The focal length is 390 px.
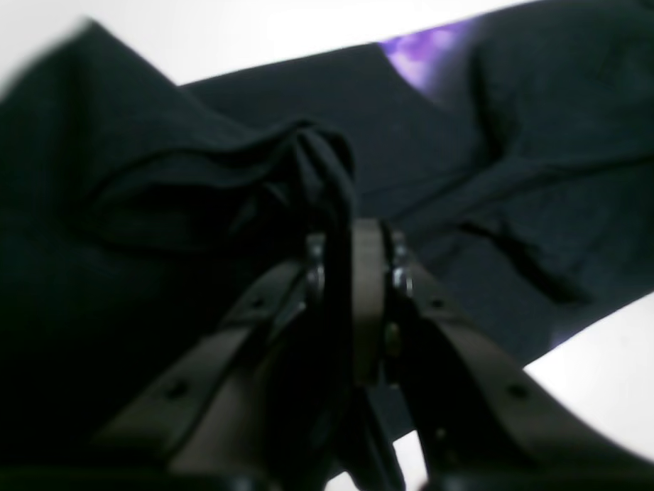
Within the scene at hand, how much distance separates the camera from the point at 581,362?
7.39 inches

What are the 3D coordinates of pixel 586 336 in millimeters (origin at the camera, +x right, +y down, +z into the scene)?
(134, 47, 191)

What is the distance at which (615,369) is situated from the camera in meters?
0.190

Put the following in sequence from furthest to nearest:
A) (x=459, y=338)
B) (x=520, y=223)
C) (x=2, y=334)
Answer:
(x=520, y=223), (x=2, y=334), (x=459, y=338)

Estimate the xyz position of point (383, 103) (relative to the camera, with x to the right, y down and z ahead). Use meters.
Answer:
(0.029, -0.073, 0.197)

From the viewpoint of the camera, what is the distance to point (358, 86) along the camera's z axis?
19.7 centimetres

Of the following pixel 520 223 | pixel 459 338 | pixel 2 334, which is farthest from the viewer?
pixel 520 223

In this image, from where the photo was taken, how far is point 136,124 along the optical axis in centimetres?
15.5

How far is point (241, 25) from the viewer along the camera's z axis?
0.633 feet

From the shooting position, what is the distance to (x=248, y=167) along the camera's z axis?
6.13 inches

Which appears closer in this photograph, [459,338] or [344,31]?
[459,338]

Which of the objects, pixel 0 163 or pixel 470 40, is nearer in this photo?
pixel 0 163

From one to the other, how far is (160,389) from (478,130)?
0.194 metres

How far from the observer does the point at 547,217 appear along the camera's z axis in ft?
0.644

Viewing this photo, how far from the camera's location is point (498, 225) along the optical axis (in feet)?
0.622

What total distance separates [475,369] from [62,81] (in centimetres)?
18.5

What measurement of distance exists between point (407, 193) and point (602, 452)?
5.85 inches

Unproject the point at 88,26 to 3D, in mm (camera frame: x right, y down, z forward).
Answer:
(-107, -99, 180)

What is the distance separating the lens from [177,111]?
15.9cm

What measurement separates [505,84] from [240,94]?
0.468 ft

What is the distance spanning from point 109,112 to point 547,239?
20.7cm

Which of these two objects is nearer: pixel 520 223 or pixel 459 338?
pixel 459 338

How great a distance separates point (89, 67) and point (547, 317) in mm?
237
